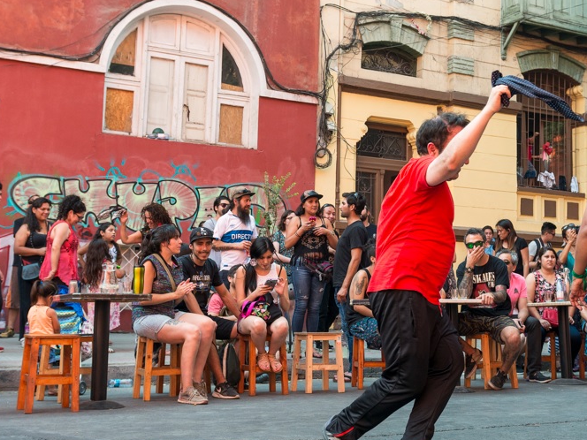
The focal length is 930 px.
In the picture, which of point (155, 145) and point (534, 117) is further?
point (534, 117)

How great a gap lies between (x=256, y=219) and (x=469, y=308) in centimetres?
648

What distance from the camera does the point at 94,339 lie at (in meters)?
7.84

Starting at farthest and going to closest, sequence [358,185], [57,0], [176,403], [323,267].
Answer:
[358,185]
[57,0]
[323,267]
[176,403]

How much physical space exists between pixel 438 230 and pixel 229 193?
33.1 ft

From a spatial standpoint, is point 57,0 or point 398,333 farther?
point 57,0

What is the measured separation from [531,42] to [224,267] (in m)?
9.75

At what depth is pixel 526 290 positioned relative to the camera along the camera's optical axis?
1036 cm

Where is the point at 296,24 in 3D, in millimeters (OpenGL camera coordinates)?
(57, 3309, -15667)

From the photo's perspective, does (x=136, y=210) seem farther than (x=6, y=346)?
Yes

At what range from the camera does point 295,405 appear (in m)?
7.66

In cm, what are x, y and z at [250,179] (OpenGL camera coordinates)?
(-68, 65, -1505)

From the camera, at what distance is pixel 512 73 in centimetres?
1816

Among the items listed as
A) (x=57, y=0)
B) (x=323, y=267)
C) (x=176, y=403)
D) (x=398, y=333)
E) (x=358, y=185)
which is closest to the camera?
(x=398, y=333)

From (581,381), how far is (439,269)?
6.03 meters

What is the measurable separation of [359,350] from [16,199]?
6.28 metres

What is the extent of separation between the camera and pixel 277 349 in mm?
8773

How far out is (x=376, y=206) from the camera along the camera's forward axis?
54.4 ft

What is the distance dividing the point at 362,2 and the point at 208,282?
363 inches

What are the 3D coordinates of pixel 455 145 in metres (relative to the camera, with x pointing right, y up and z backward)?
(0.79, 0.36, -4.47)

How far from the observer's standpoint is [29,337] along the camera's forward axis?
726 centimetres

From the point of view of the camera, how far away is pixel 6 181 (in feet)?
43.3

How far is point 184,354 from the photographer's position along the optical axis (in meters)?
7.86
